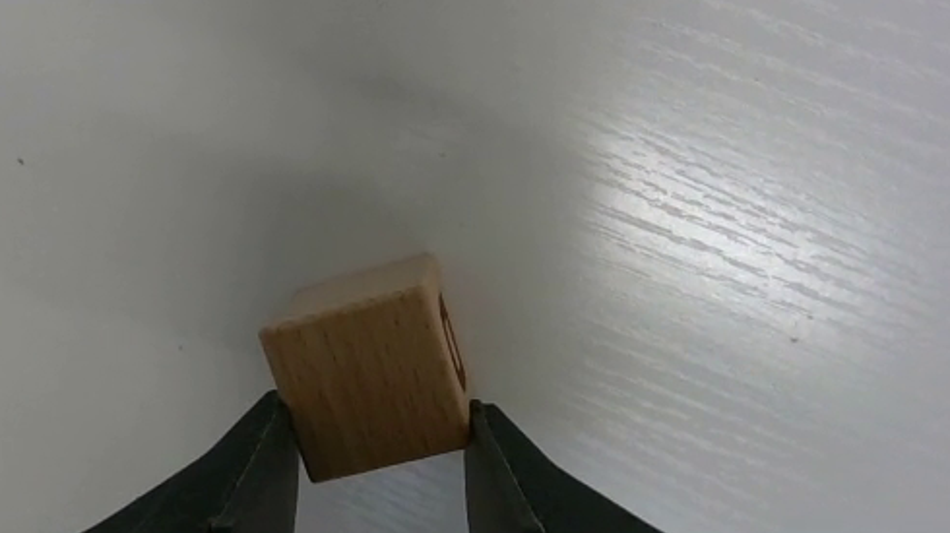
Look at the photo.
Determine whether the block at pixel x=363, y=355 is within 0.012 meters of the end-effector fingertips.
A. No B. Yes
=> A.
